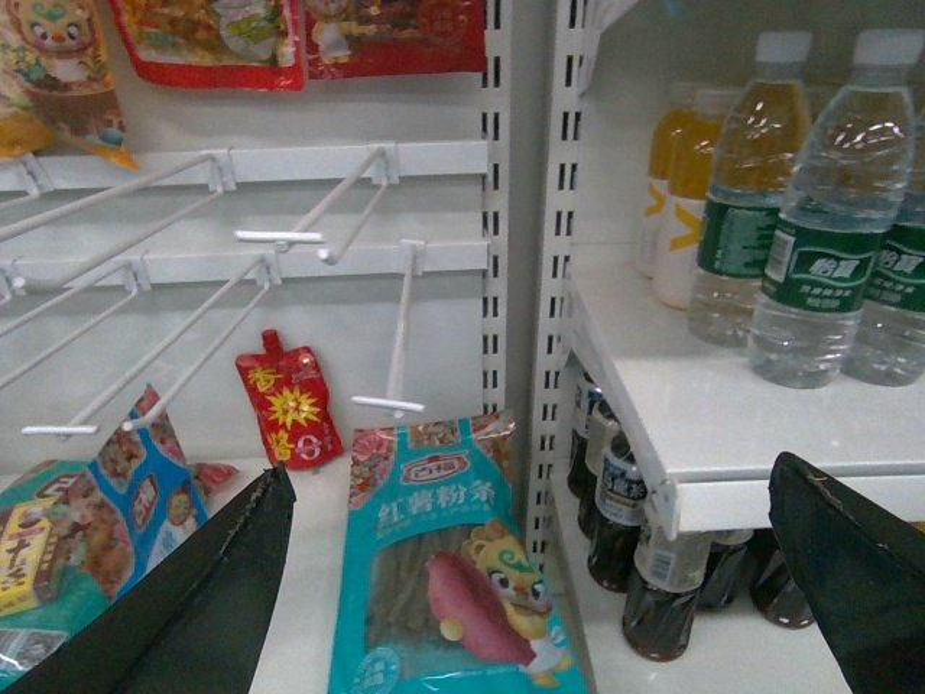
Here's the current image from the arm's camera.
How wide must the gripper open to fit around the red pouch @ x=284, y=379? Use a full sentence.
The red pouch @ x=284, y=379 is approximately 8.8 centimeters in width.

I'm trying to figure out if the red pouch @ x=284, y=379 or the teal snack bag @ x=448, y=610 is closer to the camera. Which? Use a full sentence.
The nearer to the camera, of the red pouch @ x=284, y=379 and the teal snack bag @ x=448, y=610, is the teal snack bag.

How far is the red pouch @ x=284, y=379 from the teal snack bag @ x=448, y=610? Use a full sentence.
The estimated distance from the teal snack bag @ x=448, y=610 to the red pouch @ x=284, y=379 is 32.7 centimeters.

